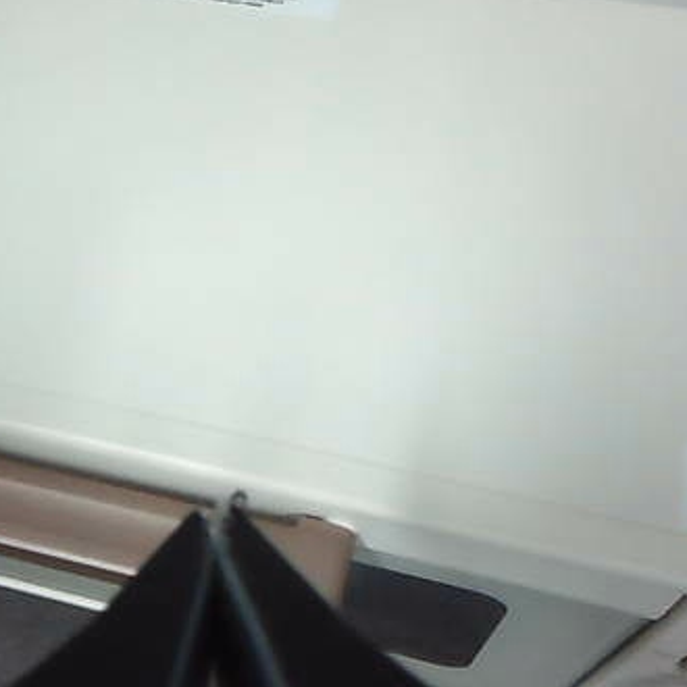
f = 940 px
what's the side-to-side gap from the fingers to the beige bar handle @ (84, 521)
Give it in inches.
left: 1.4

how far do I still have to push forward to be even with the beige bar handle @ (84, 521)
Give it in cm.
9.7

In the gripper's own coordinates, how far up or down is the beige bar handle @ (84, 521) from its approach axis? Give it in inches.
down: 2.3

